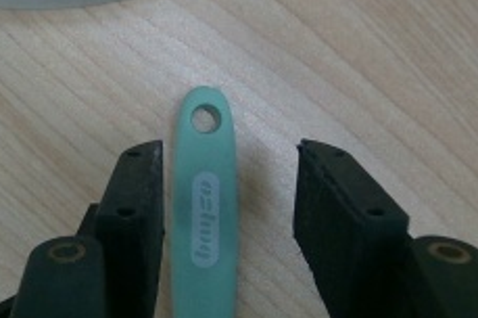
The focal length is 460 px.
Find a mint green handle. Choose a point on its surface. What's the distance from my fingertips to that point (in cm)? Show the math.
Where the fingertips would meet: at (229, 174), depth ≈ 11.2 cm
Mint green handle: at (205, 174), depth ≈ 11.9 cm
Forward = object depth - fingertip depth = 11.9 - 11.2 = 0.7 cm
Right of the fingertips ≈ -0.6 cm
Down from the fingertips ≈ 0.0 cm
Total distance = √(forward² + right² + down²) = √(0.7² + (-0.6)² + 0.0²) = 0.9 cm
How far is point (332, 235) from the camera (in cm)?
8.0
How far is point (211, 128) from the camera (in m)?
0.125
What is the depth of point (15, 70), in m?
0.122
